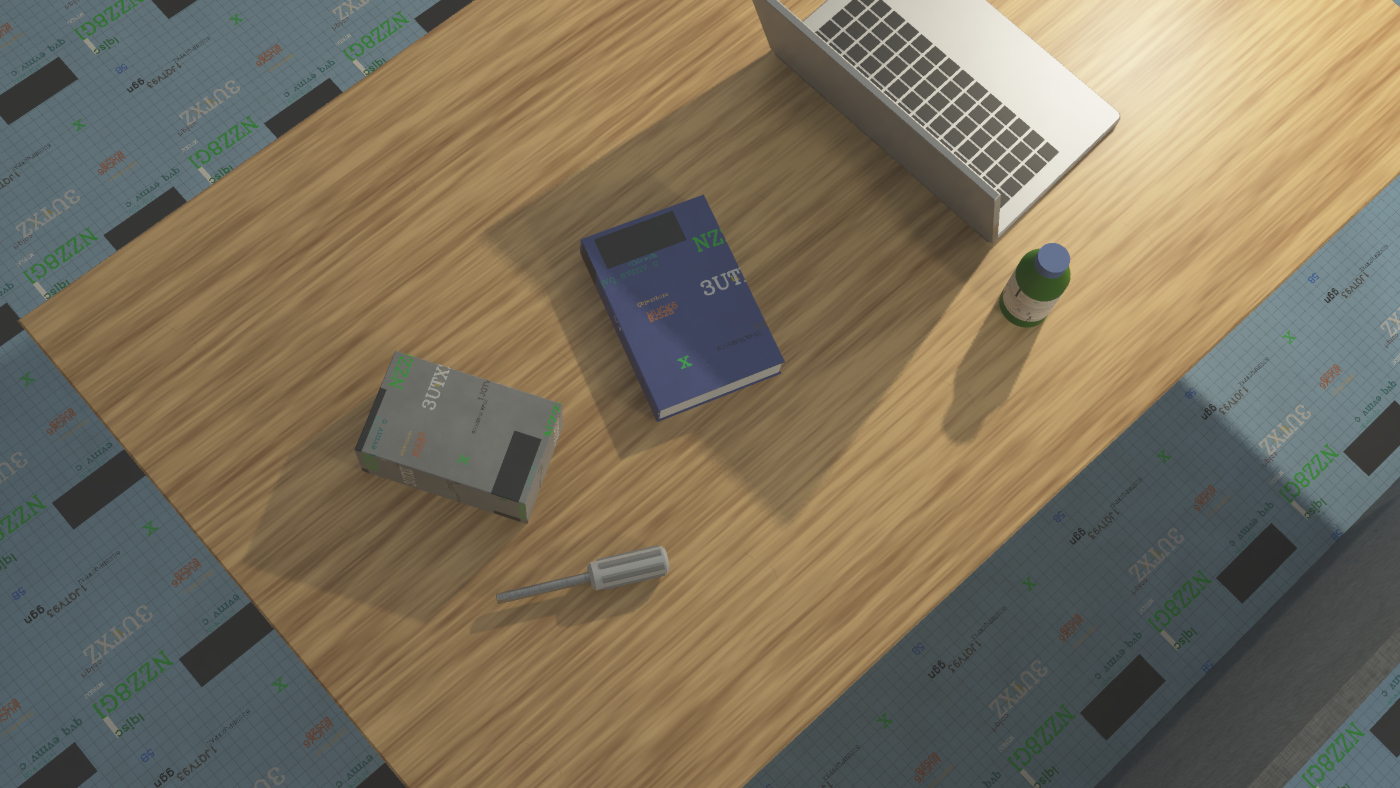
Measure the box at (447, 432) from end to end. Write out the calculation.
True span ≈ 16.4 cm
Opposite edges: (371, 408), (548, 465)
Apparent span = √((548 − 371)² + (465 − 408)²) = 186 px
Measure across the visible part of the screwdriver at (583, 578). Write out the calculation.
True span ≈ 15.3 cm
Opposite edges: (497, 598), (667, 559)
Apparent span = √((667 − 497)² + (598 − 559)²) = 174 px
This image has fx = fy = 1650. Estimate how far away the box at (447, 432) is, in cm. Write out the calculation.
Depth = focal length × true span / apparent span = 1650 × 16.4 / 186 = 145.5 cm
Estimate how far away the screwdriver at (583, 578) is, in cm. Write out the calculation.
Depth = focal length × true span / apparent span = 1650 × 15.3 / 174 = 145.1 cm
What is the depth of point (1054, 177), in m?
1.642
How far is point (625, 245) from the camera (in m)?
1.562
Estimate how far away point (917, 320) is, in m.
1.590
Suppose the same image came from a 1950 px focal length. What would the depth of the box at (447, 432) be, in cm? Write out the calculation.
Depth = focal length × true span / apparent span = 1950 × 16.4 / 186 = 171.9 cm
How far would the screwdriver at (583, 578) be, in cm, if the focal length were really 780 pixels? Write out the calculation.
Depth = focal length × true span / apparent span = 780 × 15.3 / 174 = 68.6 cm
